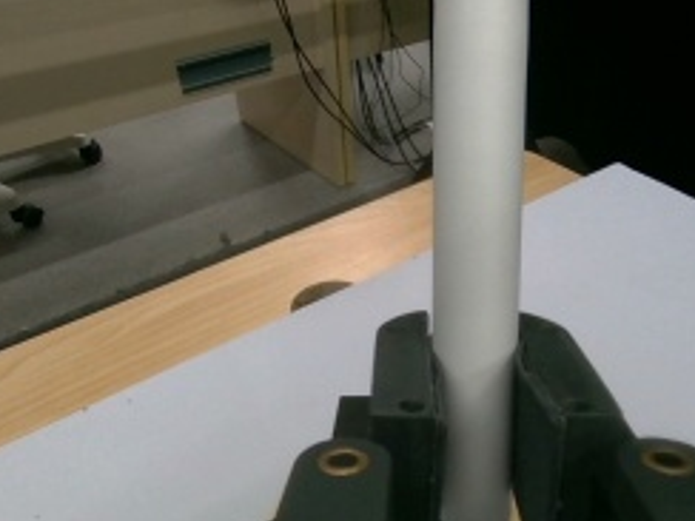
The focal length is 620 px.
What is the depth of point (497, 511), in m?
0.094
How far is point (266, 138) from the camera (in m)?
1.956
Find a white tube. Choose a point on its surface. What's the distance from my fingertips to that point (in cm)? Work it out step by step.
Where the fingertips would meet: pixel (454, 371), depth ≈ 11.4 cm
White tube: pixel (479, 41), depth ≈ 8.0 cm
Forward = object depth − fingertip depth = 8.0 − 11.4 = -3.4 cm
Right of the fingertips ≈ 0.0 cm
Down from the fingertips ≈ -4.5 cm
Distance = √(forward² + right² + down²) = √((-3.4)² + 0.0² + (-4.5)²) = 5.6 cm
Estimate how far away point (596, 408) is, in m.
0.076
